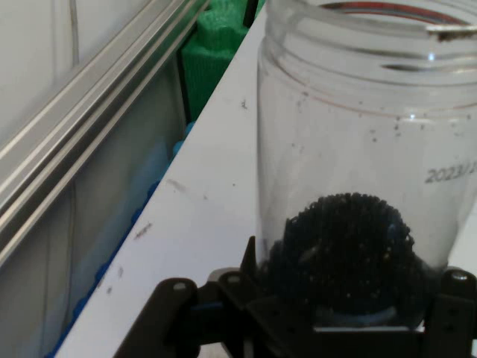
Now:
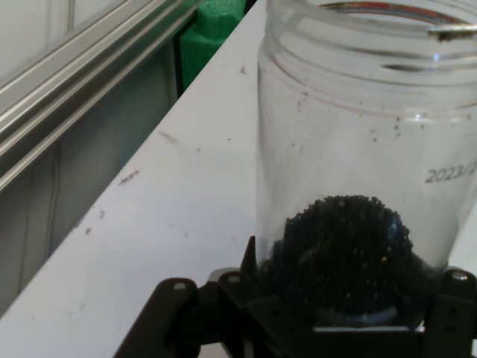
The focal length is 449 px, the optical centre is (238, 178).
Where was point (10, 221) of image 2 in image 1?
[34, 250]
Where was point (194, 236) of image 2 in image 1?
hidden
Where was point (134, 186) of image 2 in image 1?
[148, 240]
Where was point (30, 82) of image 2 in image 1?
[43, 127]
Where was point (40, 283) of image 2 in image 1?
[71, 347]
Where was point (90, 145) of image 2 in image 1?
[102, 165]
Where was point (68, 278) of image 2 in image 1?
[96, 341]
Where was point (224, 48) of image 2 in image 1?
[225, 78]
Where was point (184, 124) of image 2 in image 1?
[191, 169]
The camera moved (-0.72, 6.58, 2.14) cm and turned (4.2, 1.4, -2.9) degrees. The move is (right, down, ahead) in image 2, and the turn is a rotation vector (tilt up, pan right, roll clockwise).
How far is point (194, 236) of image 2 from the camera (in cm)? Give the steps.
Match in image 1: hidden, so can't triangulate
Depth ≈ 29.7 cm
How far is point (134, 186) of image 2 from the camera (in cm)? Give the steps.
Match in image 1: (148, 240)
Lens distortion: small
With the camera's turn undone = (148, 240) rotated by (-4.2, -1.4, 2.9) degrees = (131, 269)
Shift in y = 269 - 186 = 83 px
Pixels from centre = 269 - 178 = 91 px
Depth = (focal length × move down - pixels from centre × move ahead) / shift = (449 × 6.58 - 91 × 2.14) / 83 = (2954.42 - 194.74) / 83 = 2759.68 / 83 = 33.2 cm
